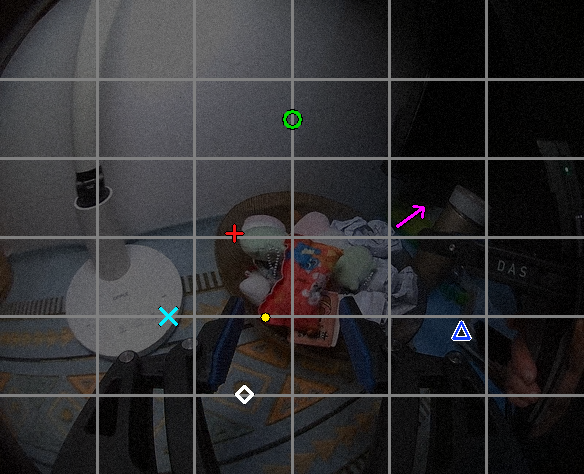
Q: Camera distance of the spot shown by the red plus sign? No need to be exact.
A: It's roughly 265 millimeters from the lens.
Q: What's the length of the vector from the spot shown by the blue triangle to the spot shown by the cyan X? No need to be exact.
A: Looks like 443 millimeters.
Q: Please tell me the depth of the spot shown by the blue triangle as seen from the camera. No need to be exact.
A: Roughly 287 millimeters from the viewpoint.
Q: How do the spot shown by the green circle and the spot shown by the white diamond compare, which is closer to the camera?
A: The spot shown by the white diamond.
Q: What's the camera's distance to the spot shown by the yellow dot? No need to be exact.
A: Approximately 188 millimeters.
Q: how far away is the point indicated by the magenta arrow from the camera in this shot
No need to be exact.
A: That's 521 millimeters.
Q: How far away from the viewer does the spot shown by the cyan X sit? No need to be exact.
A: Roughly 198 millimeters.
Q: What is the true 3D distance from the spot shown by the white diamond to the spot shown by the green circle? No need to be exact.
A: About 337 millimeters apart.
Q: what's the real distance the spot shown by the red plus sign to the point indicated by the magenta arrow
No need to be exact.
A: approx 507 millimeters
